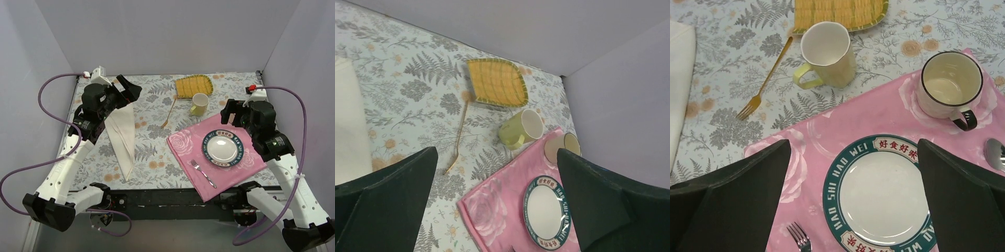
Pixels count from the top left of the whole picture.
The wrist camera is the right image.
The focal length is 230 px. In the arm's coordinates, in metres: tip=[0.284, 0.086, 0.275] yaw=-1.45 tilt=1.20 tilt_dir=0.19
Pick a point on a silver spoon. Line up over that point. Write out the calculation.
Silver spoon: at (998, 156)
Where the gripper would land: (879, 174)
Offset right in the picture ≈ 0.195 m
Offset up in the picture ≈ 0.026 m
Picture right, in the arm's axes = (cos(yaw), sin(yaw)) = (cos(-1.45), sin(-1.45)) = (0.121, -0.993)
Picture up, in the arm's axes = (-sin(yaw), cos(yaw)) = (0.993, 0.121)
Move = offset right · picture right + offset up · picture up = 0.195 · (0.121, -0.993) + 0.026 · (0.993, 0.121) = (0.049, -0.190) m
Target = tip + move = (0.284, 0.086) + (0.049, -0.190) = (0.333, -0.104) m
Length of the move = √(0.049² + (-0.190)²) = 0.196 m
Lined up already (within 0.02 m)? 0.196 ≥ 0.02, so no
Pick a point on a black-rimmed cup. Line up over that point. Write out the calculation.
Black-rimmed cup: at (951, 84)
Where the gripper would land: (879, 174)
Offset right in the picture ≈ 0.136 m
Offset up in the picture ≈ 0.155 m
Picture right, in the arm's axes = (cos(yaw), sin(yaw)) = (cos(-1.45), sin(-1.45)) = (0.121, -0.993)
Picture up, in the arm's axes = (-sin(yaw), cos(yaw)) = (0.993, 0.121)
Move = offset right · picture right + offset up · picture up = 0.136 · (0.121, -0.993) + 0.155 · (0.993, 0.121) = (0.170, -0.116) m
Target = tip + move = (0.284, 0.086) + (0.170, -0.116) = (0.454, -0.030) m
Length of the move = √(0.170² + (-0.116)²) = 0.206 m
Lined up already (within 0.02 m)? 0.206 ≥ 0.02, so no
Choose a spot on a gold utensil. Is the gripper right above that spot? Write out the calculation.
Gold utensil: at (764, 81)
Where the gripper would land: (879, 174)
Offset right in the picture ≈ -0.235 m
Offset up in the picture ≈ 0.193 m
Picture right, in the arm's axes = (cos(yaw), sin(yaw)) = (cos(-1.45), sin(-1.45)) = (0.121, -0.993)
Picture up, in the arm's axes = (-sin(yaw), cos(yaw)) = (0.993, 0.121)
Move = offset right · picture right + offset up · picture up = -0.235 · (0.121, -0.993) + 0.193 · (0.993, 0.121) = (0.163, 0.257) m
Target = tip + move = (0.284, 0.086) + (0.163, 0.257) = (0.447, 0.343) m
Length of the move = √(0.163² + 0.257²) = 0.304 m
Lined up (within 0.02 m)? 0.304 ≥ 0.02, so no
